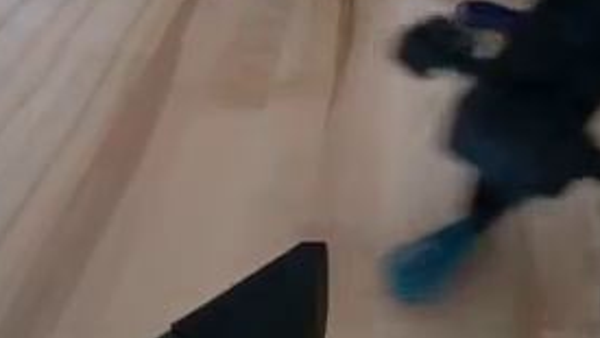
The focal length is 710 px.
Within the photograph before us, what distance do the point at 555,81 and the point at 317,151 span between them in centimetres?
20.4

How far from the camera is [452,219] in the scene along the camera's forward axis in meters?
0.450

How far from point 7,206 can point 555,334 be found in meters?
0.324

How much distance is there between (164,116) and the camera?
0.509 m

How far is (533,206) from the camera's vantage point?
46.3 cm

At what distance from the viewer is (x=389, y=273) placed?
415 millimetres

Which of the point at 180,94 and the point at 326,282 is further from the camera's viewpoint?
the point at 180,94

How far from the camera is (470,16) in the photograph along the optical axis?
0.640 m

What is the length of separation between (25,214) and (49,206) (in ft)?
0.044

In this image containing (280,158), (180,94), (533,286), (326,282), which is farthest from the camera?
(180,94)

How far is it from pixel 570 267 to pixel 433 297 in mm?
96

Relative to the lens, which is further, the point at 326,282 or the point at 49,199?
the point at 49,199

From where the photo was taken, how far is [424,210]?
0.454 meters

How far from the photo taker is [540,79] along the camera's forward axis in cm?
32.5

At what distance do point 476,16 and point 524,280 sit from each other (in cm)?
31.0

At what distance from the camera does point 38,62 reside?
1.798ft

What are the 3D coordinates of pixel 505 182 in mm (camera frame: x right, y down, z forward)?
(97, 6, 324)

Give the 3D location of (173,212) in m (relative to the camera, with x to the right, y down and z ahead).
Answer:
(-0.074, 0.026, 0.443)

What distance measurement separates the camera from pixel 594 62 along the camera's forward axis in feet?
0.991

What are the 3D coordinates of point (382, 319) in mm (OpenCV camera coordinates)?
(47, 83, 390)

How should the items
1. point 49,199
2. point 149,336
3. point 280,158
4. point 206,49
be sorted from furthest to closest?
point 206,49 → point 280,158 → point 49,199 → point 149,336

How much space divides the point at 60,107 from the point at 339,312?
0.816 feet

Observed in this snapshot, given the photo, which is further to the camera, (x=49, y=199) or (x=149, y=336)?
(x=49, y=199)
